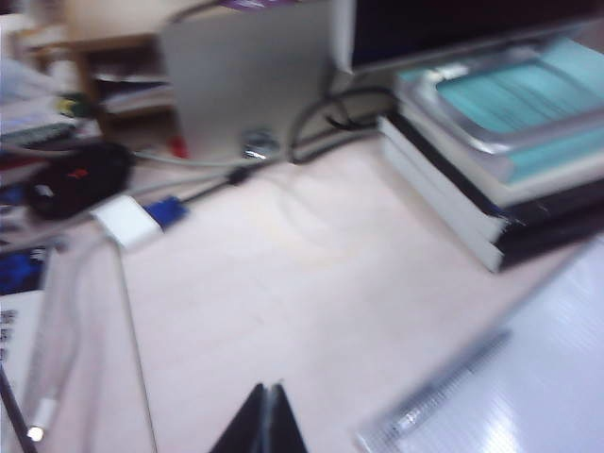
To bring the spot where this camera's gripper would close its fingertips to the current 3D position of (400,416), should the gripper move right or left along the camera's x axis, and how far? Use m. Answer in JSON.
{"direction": "right", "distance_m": 0.074}

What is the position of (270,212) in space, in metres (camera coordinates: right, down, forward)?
(-0.042, -0.016, 0.453)

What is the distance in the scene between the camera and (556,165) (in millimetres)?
397

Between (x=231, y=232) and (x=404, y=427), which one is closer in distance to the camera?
(x=404, y=427)

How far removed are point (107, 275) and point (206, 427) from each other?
0.174 metres

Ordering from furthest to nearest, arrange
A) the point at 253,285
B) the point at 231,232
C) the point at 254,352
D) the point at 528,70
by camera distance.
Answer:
the point at 528,70, the point at 231,232, the point at 253,285, the point at 254,352

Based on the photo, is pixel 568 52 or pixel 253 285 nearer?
pixel 253 285

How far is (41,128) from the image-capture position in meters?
0.447

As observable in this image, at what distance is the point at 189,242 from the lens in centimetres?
42.1

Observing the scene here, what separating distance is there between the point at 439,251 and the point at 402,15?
0.220 m

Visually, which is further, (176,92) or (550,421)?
(176,92)

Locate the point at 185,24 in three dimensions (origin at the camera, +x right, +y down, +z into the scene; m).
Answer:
(-0.115, -0.188, 0.398)

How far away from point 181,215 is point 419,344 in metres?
0.265

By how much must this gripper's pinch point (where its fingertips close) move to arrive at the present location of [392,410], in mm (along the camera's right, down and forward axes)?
(69, 95, 217)

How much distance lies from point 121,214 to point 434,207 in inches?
12.65

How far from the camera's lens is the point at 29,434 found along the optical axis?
0.857ft

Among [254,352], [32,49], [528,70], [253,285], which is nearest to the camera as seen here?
[254,352]

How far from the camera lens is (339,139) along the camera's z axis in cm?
54.4

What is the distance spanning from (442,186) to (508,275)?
105mm

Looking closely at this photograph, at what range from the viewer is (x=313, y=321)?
1.187 ft

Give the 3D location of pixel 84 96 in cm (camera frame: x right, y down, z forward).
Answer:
(-24.6, -14.3, 46.9)

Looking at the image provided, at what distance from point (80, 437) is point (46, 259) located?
16.0 centimetres

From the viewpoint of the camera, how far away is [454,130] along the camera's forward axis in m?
0.404

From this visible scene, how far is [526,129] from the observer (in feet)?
1.284

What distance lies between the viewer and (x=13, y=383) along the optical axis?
293mm

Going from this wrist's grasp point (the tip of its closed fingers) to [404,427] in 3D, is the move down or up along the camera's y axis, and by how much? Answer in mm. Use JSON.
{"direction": "down", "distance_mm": 103}

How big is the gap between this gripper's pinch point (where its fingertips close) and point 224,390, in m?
0.245
